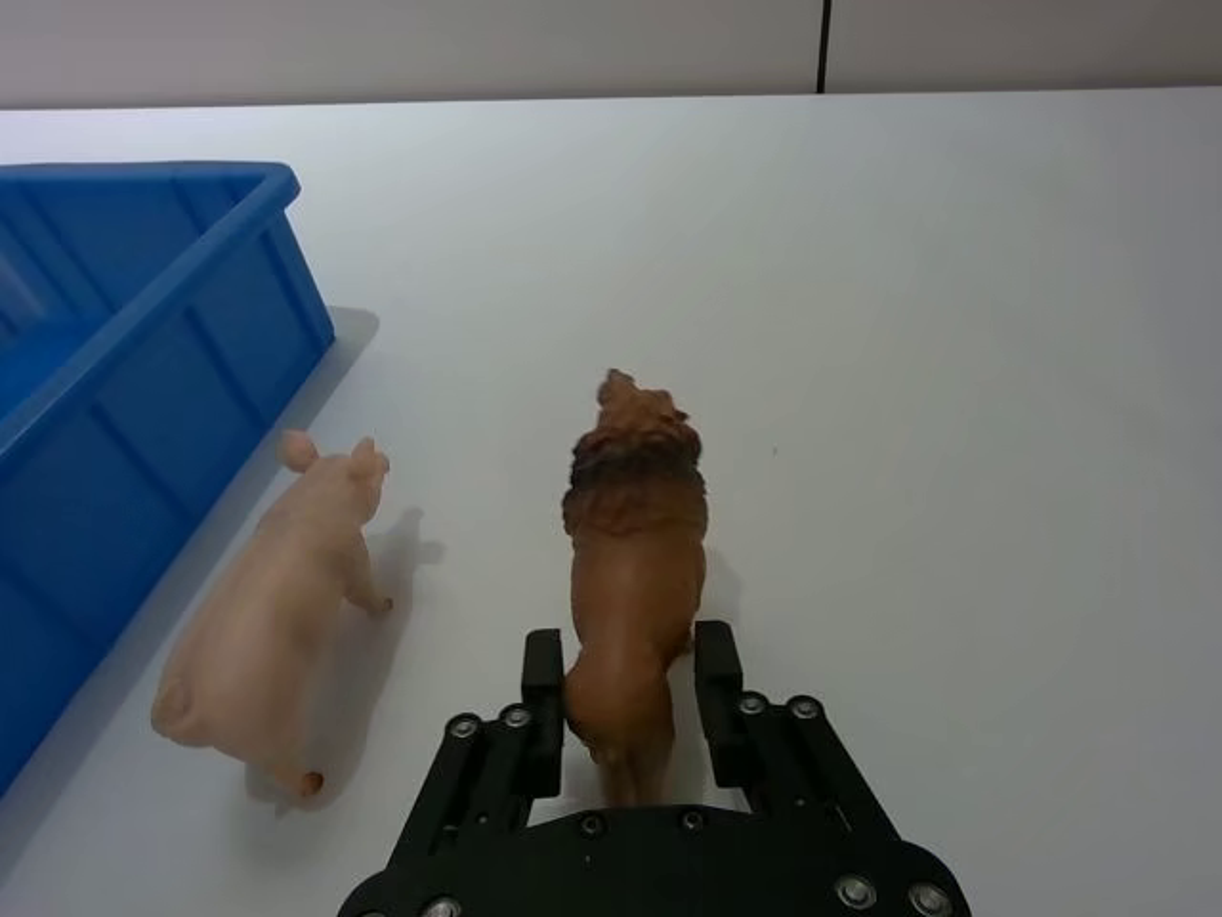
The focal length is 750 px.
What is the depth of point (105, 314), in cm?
34.7
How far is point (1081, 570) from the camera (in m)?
0.211
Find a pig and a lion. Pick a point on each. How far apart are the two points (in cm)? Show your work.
Pig: at (270, 619), depth ≈ 17.0 cm
Lion: at (634, 505), depth ≈ 16.9 cm
Gap in the image plane ≈ 8.7 cm
Depth gap = 17.0 - 16.9 = 0.1 cm
Total distance = √(gap in the image plane² + depth gap²) = √(8.7² + 0.1²) = 8.7 cm
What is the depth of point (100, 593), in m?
0.218
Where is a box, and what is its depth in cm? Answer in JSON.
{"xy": [174, 365], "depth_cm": 23.6}
